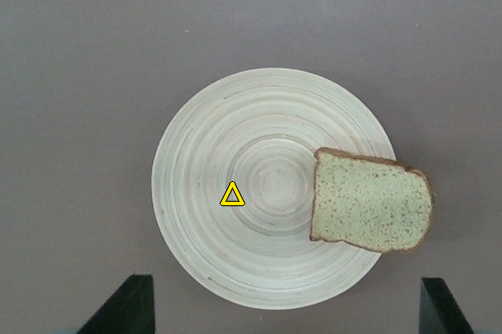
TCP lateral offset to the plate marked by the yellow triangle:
9.7 cm to the left
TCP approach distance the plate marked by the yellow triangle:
39.9 cm
